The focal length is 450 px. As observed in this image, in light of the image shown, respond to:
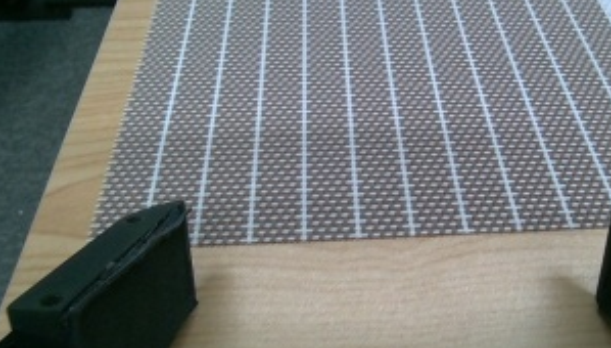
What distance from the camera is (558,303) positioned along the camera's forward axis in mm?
90

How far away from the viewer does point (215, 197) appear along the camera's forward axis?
11.5 centimetres

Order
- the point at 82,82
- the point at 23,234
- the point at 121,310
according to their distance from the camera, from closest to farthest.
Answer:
the point at 121,310 < the point at 23,234 < the point at 82,82

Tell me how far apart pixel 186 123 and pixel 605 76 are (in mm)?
125

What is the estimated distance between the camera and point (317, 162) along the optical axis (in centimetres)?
11.8

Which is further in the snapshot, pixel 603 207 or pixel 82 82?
pixel 82 82

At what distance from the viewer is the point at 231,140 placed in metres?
0.125

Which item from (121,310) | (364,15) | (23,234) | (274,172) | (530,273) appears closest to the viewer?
(121,310)

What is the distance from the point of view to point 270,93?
0.134m

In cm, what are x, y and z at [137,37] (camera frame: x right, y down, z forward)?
(-5.4, -4.4, 15.3)

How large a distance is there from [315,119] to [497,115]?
0.052 metres

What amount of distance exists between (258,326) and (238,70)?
0.260 feet

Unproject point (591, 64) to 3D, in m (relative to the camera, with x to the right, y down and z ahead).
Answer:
(0.088, -0.034, 0.129)

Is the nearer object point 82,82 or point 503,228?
point 503,228

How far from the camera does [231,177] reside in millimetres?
118

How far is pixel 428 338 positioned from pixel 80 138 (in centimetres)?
10.6

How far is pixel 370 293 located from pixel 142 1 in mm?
131

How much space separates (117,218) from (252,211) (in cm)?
3.3

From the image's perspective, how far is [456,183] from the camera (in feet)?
0.361

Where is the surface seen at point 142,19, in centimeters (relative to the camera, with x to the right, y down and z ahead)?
(-5.4, -5.2, 15.8)

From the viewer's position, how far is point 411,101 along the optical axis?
127mm

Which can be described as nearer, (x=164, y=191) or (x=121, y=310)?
(x=121, y=310)

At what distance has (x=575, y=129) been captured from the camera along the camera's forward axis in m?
0.116
